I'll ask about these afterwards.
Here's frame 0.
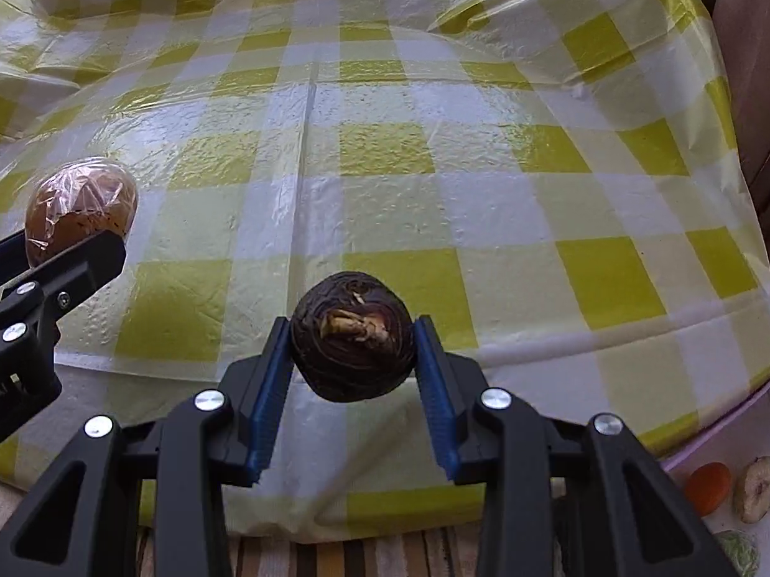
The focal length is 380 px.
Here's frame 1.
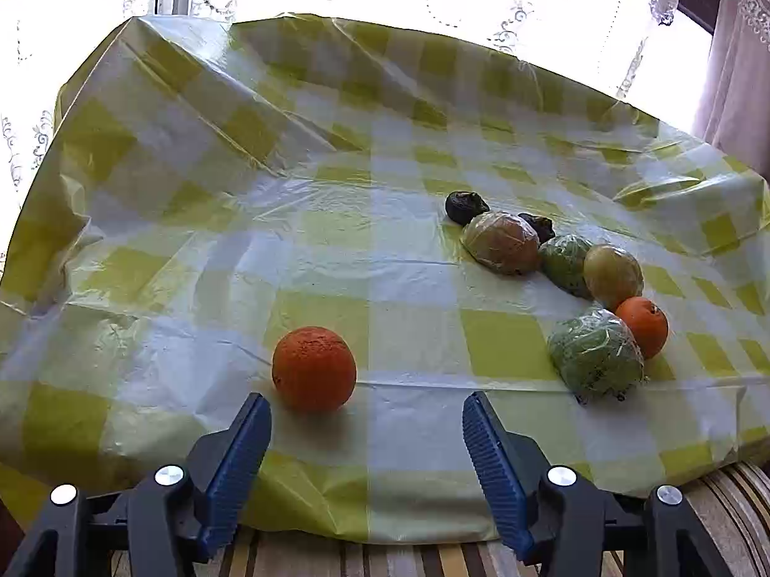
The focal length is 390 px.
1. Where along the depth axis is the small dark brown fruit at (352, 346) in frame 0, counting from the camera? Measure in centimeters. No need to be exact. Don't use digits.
Ten centimetres.
